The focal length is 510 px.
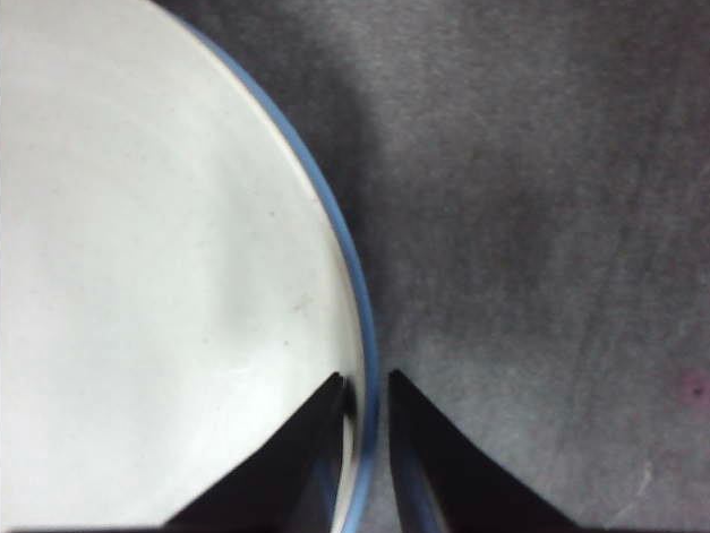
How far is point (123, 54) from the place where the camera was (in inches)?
5.34

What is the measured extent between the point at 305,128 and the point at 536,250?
7.0 cm

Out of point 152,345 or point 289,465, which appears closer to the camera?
point 289,465

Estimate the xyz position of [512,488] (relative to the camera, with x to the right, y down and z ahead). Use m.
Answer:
(0.023, 0.032, 0.074)

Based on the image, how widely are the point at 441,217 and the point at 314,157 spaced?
0.038 m

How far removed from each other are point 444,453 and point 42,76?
0.143m

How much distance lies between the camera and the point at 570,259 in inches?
5.13

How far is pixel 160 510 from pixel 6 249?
90 mm

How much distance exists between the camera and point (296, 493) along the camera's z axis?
2.91 inches

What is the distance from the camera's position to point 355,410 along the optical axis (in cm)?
12.4

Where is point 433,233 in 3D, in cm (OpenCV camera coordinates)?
(2.1, -0.9, 13.6)

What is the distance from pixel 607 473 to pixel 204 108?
0.141 metres

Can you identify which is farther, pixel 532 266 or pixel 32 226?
pixel 32 226

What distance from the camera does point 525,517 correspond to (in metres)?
0.067

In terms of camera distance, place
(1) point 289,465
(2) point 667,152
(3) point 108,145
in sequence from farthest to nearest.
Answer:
(3) point 108,145 → (2) point 667,152 → (1) point 289,465

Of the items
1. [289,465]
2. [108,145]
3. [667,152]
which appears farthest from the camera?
[108,145]

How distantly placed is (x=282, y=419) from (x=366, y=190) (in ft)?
0.218

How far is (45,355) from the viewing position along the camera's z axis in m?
0.155

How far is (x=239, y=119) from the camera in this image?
0.430ft

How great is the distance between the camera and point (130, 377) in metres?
0.151

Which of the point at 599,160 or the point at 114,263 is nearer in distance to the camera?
the point at 599,160

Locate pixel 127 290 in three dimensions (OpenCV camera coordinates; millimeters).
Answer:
(-66, 7, 149)

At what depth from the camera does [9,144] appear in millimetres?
150
